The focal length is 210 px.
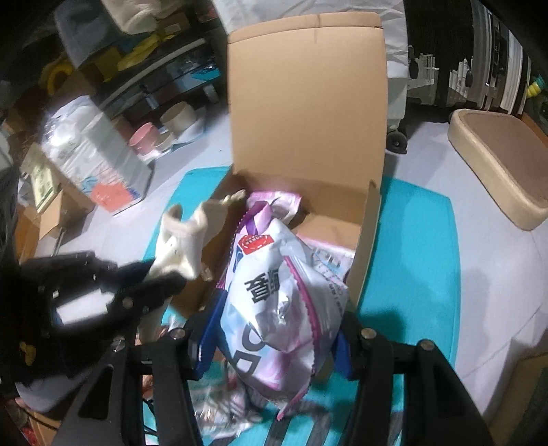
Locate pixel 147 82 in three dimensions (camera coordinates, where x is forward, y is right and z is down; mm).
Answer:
(597, -529, -657)

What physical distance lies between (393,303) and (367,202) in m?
0.154

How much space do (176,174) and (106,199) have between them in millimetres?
264

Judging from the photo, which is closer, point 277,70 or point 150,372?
point 150,372

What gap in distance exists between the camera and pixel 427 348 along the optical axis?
0.059 metres

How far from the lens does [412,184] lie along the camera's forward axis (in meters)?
0.330

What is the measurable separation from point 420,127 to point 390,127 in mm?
184

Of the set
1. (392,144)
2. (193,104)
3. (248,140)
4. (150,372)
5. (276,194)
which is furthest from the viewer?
(193,104)

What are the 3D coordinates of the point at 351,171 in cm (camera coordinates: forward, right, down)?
(25.1, 10.4, -8.5)

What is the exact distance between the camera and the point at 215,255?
13.46 inches

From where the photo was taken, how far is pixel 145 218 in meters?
0.513

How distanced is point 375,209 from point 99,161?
25.24 inches

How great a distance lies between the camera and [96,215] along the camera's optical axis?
0.662 m

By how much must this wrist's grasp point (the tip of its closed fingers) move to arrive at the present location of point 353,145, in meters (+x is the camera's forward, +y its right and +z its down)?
(0.102, 0.101, -0.151)

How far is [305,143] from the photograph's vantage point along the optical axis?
26.1cm

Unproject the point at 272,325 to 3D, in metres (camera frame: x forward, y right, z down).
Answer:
(0.077, 0.000, 0.034)

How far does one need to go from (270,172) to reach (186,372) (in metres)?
0.290

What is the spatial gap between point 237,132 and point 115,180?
1.444 feet

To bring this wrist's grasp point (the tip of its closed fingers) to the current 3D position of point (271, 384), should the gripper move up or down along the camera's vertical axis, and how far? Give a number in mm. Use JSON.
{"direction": "down", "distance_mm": 29}

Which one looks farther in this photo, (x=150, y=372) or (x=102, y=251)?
(x=102, y=251)

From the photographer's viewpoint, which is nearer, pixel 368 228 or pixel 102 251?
pixel 368 228

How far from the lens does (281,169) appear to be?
30.0 cm

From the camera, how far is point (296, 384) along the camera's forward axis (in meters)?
0.079

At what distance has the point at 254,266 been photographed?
9.1 centimetres

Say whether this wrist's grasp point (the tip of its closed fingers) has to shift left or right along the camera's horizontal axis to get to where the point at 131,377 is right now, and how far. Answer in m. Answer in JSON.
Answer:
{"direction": "left", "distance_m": 0.055}

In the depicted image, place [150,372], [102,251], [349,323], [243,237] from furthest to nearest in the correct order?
[102,251]
[243,237]
[349,323]
[150,372]

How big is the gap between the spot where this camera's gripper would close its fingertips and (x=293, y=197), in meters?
0.224
